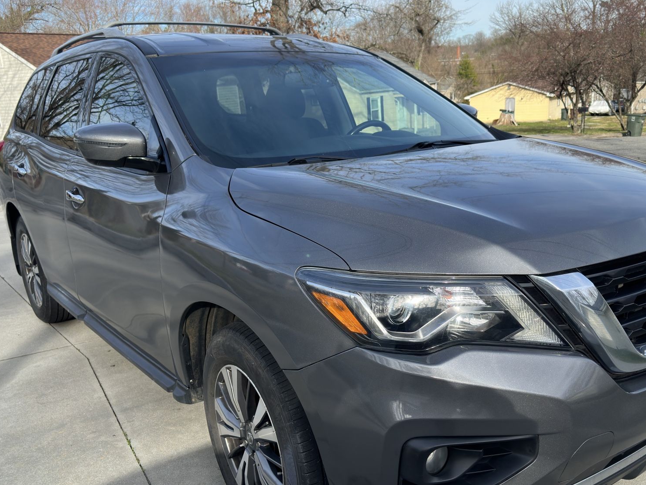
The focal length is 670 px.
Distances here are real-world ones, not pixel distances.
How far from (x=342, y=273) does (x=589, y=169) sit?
119cm

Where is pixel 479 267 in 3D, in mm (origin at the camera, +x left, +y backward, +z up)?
(-422, -1788, -67)

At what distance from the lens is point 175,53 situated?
3.24 meters

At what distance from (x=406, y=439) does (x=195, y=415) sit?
206 cm

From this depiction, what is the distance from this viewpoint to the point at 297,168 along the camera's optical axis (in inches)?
101

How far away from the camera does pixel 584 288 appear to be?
5.88ft

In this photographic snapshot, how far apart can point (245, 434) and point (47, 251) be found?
8.00 feet

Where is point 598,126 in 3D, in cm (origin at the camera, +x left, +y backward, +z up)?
(-1570, -3777, 658)

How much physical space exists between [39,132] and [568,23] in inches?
1282

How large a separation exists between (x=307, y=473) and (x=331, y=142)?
1469 mm

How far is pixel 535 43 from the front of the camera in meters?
33.8

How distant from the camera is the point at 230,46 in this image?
347cm

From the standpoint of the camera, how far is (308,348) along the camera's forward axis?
74.9 inches

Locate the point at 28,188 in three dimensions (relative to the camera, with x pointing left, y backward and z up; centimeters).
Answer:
(189, -440, 34)

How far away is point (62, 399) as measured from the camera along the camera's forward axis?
12.5ft

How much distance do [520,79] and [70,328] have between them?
3511 centimetres

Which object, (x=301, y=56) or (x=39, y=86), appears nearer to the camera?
(x=301, y=56)

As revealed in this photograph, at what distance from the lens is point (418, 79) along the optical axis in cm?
409

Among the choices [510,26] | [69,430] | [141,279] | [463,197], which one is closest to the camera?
[463,197]

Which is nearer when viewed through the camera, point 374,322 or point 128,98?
point 374,322

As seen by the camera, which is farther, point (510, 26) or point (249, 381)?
point (510, 26)

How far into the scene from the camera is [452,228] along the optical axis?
189 centimetres

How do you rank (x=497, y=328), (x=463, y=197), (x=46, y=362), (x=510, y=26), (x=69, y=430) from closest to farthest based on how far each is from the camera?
1. (x=497, y=328)
2. (x=463, y=197)
3. (x=69, y=430)
4. (x=46, y=362)
5. (x=510, y=26)
